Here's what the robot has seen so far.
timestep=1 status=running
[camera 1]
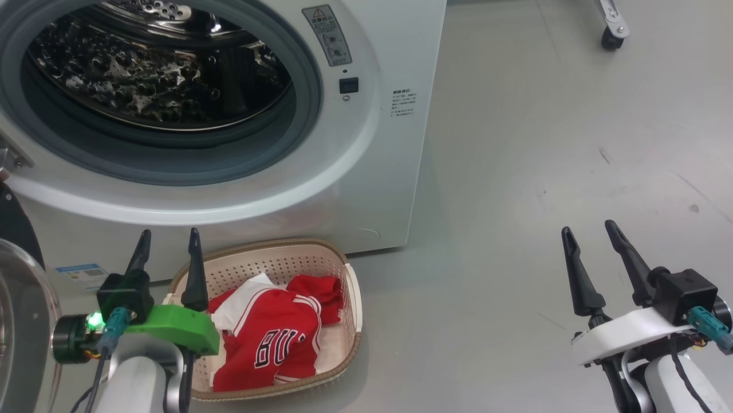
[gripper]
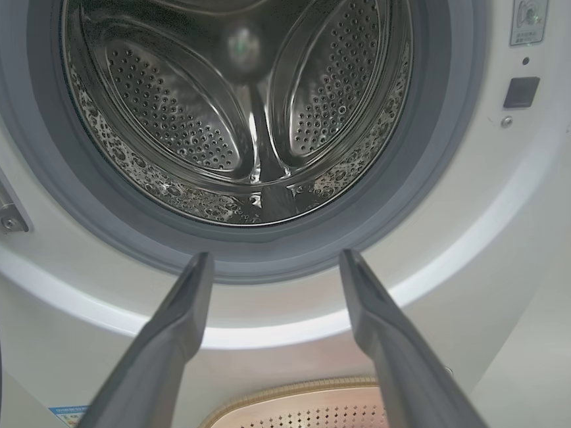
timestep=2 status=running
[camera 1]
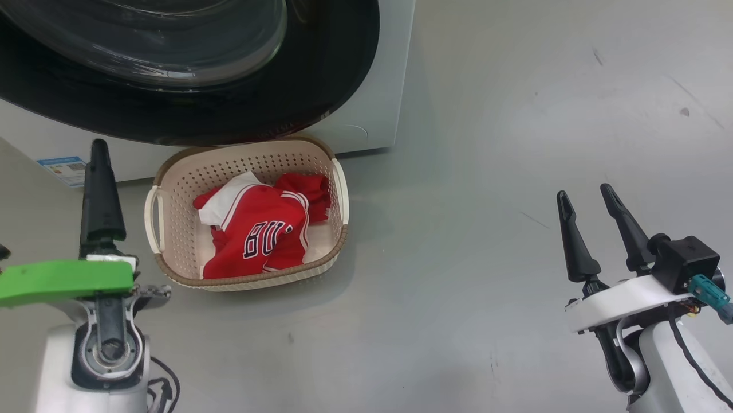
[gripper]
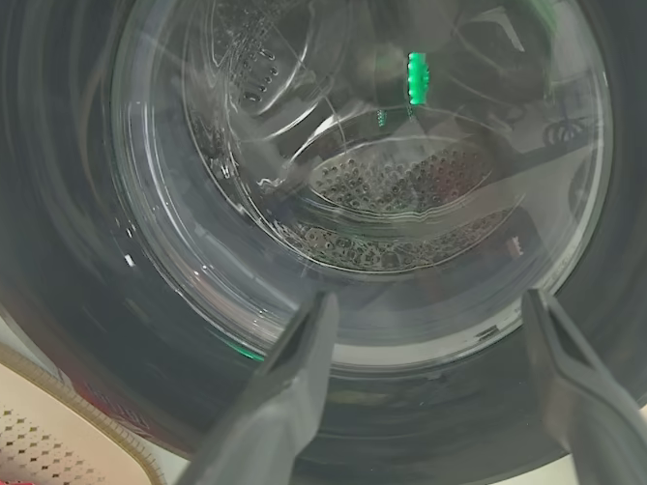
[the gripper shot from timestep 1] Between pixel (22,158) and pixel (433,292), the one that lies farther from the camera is pixel (433,292).
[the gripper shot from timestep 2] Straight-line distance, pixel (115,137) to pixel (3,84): 2.4 inches.
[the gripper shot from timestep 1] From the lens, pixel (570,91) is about 8.4 inches away.
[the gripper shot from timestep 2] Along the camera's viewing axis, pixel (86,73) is 11.2 inches out.
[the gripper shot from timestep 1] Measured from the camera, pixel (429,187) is 10.2 inches away.
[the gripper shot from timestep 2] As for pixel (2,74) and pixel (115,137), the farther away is pixel (115,137).
